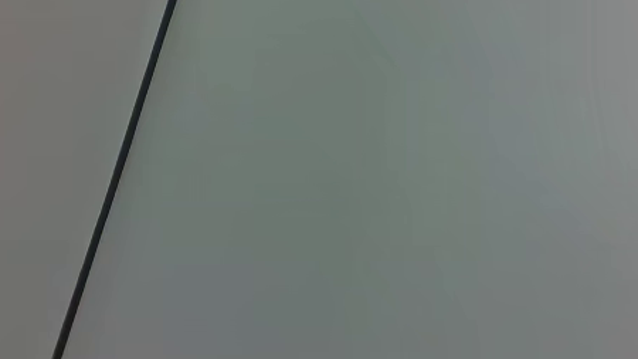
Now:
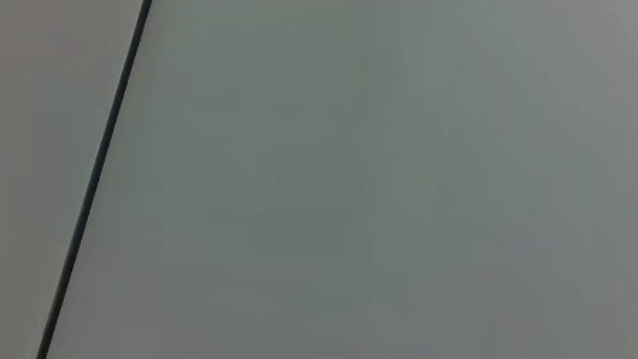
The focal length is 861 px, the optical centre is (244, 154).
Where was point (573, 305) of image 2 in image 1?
out of view
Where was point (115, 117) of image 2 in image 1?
[95, 267]
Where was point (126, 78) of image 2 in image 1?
[107, 227]
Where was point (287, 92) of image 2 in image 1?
[268, 242]
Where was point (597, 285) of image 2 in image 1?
out of view
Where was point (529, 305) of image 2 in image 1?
out of view
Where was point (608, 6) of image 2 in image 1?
[584, 158]
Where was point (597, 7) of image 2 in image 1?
[573, 159]
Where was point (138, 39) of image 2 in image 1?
[120, 187]
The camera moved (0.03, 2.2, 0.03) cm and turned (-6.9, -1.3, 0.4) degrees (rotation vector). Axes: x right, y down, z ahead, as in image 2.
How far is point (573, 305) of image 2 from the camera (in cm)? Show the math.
Match in image 1: out of view, so can't triangulate
Depth ≈ 40.1 cm
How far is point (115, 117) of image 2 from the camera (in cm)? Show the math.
Match in image 1: (95, 267)
Lens distortion: small
Corrected for the turn = (95, 267) rotated by (6.9, 1.3, -0.4) degrees = (117, 163)
Shift in y = 163 - 117 = 46 px
Pixels from centre = 163 - 154 = 9 px
Depth = (focal length * move down - pixels from centre * move ahead) / shift = (861 * 2.2 - 9 * 0.03) / 46 = (1894.2 - 0.27) / 46 = 1893.93 / 46 = 41.2 cm
